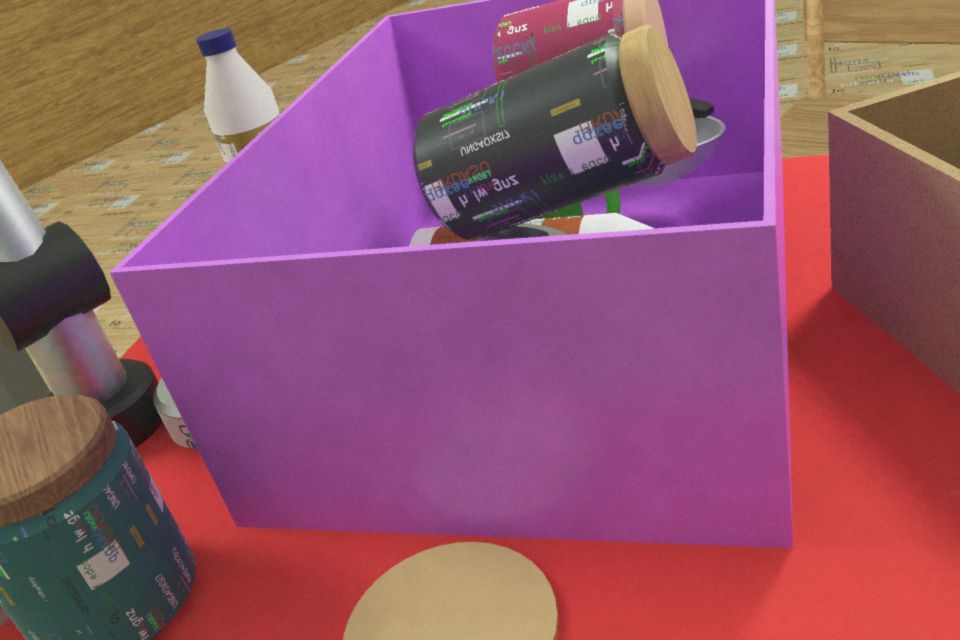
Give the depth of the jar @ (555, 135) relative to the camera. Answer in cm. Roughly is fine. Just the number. 46
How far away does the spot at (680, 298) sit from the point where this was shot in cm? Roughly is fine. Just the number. 36
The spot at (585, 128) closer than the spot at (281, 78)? yes
